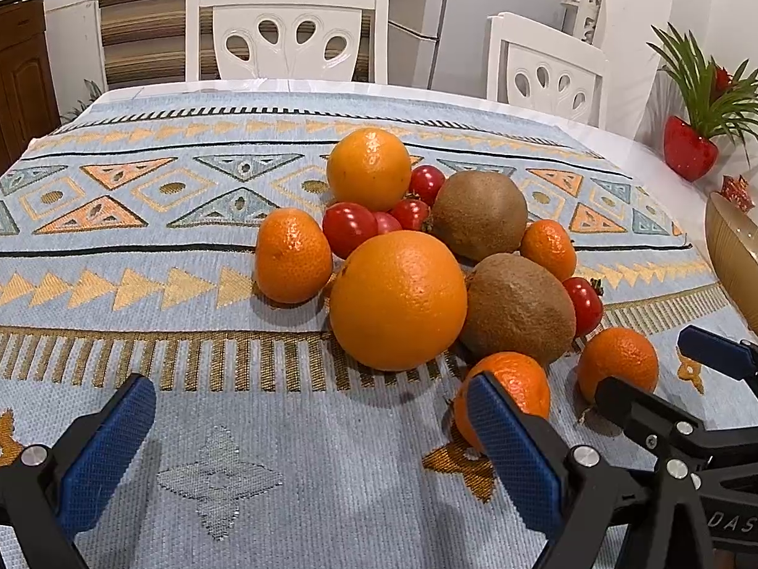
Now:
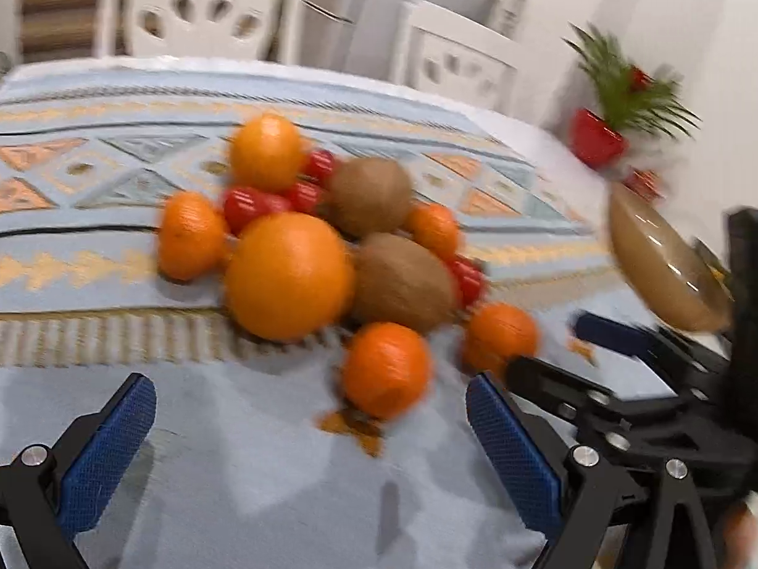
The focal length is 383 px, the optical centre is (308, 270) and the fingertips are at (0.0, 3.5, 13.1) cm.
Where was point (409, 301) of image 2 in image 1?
[528, 326]
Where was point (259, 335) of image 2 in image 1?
[365, 363]
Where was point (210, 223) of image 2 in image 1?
[311, 241]
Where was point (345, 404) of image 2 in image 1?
[455, 441]
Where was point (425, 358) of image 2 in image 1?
[543, 389]
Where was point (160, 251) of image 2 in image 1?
[257, 271]
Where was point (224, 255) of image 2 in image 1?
[327, 275]
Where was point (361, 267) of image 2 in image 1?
[475, 288]
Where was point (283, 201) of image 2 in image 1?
[388, 219]
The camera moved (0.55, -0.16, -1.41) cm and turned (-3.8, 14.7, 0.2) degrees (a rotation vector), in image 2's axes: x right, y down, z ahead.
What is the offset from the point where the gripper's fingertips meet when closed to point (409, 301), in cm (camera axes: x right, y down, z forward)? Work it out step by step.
Match in image 1: (528, 326)
Lens distortion: too large to triangulate
Estimated depth ≈ 16.9 cm
Right of the camera = (x − centre x) × depth / focal length = (409 − 308) × 16.9 / 383 = 4.5 cm
Down from the camera = (y − centre y) × depth / focal length = (301 − 270) × 16.9 / 383 = 1.4 cm
From the fingertips = (right, down, depth) − fingertips = (4.5, 1.4, 16.9) − (0.0, 3.5, 13.1) = (4.5, -2.1, 3.8) cm
Would closing now pinch that exact spot? no
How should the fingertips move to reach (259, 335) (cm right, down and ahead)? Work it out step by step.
Match in image 1: (365, 363)
Lens distortion: small
With the camera's turn undone = (365, 363) rotated by (3.8, -14.7, -0.2) degrees = (266, 336)
Shift in x = 266 − 259 = 7 px, too small to triangulate
Estimated depth ≈ 16.6 cm
Right of the camera = (x − centre x) × depth / focal length = (259 − 308) × 16.6 / 383 = -2.1 cm
Down from the camera = (y − centre y) × depth / focal length = (335 − 270) × 16.6 / 383 = 2.8 cm
From the fingertips = (right, down, depth) − fingertips = (-2.1, 2.8, 16.6) − (0.0, 3.5, 13.1) = (-2.1, -0.7, 3.5) cm
Would closing now pinch that exact spot? no
